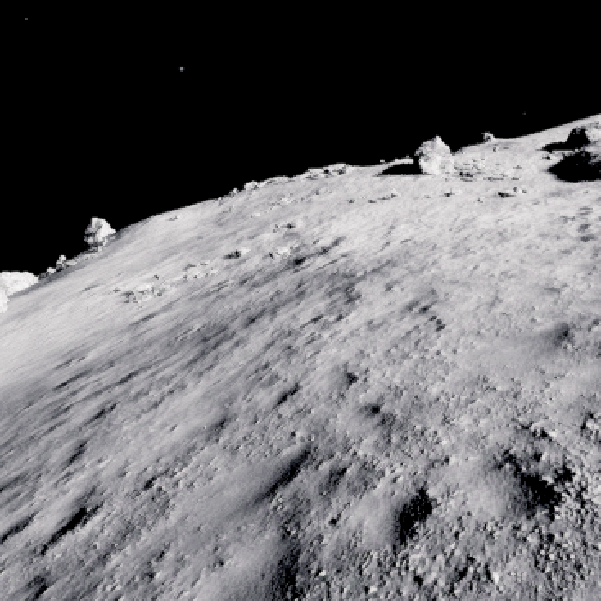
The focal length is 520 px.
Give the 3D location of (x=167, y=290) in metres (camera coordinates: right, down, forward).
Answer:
(-6.29, -0.65, 25.36)

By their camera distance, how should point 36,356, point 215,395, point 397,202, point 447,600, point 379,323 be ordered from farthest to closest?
1. point 397,202
2. point 36,356
3. point 379,323
4. point 215,395
5. point 447,600

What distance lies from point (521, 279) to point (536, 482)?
22.8 feet

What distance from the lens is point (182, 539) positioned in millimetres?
5902

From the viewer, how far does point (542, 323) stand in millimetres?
8001

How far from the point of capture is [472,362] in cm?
744

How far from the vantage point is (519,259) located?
41.5ft

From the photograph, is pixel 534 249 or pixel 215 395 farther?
pixel 534 249

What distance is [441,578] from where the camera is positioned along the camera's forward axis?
13.1 ft

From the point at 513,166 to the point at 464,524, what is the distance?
139 feet

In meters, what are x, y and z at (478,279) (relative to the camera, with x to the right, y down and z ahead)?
(3.98, -0.54, 11.60)

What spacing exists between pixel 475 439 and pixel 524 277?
6295mm

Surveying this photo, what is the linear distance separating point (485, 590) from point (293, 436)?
3.75 meters

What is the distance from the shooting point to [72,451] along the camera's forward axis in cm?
988

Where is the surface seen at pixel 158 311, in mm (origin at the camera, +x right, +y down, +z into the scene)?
(-5903, 309, 22305)

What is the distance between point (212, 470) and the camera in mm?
7233

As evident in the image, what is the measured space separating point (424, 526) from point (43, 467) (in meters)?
7.49

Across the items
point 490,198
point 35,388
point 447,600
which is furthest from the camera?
point 490,198

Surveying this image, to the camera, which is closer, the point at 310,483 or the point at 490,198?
the point at 310,483

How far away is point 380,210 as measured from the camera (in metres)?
33.2

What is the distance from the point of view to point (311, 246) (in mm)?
27565

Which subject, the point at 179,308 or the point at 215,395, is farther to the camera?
the point at 179,308

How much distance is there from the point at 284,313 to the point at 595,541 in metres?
10.7
